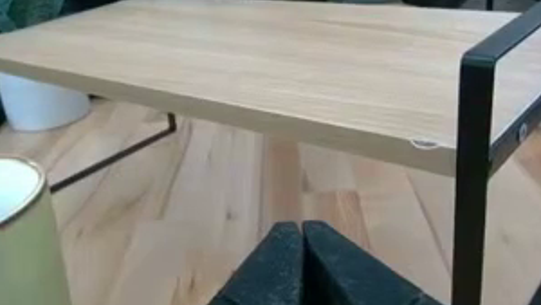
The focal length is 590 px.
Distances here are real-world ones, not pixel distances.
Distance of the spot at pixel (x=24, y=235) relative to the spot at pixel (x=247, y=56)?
157 mm
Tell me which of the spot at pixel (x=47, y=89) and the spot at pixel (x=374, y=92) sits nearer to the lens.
the spot at pixel (x=374, y=92)
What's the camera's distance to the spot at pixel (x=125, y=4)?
541 mm
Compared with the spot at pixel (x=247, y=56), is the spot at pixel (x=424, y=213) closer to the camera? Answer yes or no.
no
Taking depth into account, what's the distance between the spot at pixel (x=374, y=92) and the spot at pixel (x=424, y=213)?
234 mm
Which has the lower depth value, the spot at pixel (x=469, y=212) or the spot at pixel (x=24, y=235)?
the spot at pixel (x=469, y=212)
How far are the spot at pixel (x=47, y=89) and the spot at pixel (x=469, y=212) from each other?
570 mm
